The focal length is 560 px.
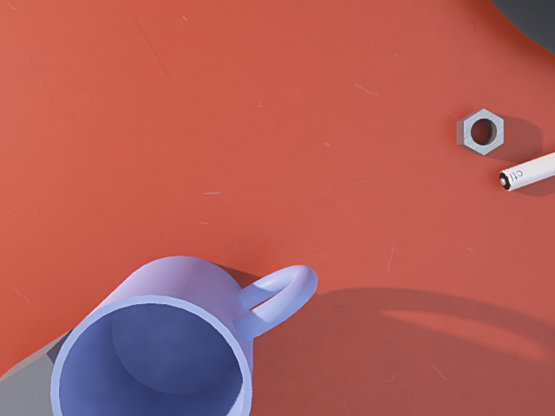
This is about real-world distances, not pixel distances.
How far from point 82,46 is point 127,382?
164mm

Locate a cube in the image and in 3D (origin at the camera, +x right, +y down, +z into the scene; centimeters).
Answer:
[26, 385], at (-11.1, 7.8, 24.5)

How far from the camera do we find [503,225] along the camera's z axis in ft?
0.93

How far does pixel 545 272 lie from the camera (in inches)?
11.25

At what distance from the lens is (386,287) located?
28.3 cm

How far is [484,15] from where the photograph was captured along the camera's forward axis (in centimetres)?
27.3

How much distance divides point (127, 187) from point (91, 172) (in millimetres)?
19

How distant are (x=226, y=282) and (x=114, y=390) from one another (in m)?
0.07

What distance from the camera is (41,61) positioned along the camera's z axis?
0.27m

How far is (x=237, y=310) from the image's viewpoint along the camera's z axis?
9.32 inches

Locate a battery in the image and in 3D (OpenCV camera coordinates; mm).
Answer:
(546, 165), at (131, -20, 270)

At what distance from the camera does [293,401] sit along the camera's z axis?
287 millimetres

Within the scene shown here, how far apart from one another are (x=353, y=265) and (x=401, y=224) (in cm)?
3.2

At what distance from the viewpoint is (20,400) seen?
0.807 ft

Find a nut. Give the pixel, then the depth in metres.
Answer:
[492,128], 0.272 metres

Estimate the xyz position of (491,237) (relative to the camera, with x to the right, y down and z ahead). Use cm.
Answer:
(10.9, 1.5, 28.3)

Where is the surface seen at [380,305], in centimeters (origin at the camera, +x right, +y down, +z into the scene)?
(5.2, 5.0, 28.4)

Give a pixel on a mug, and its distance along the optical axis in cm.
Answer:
(173, 341), 27.8 cm
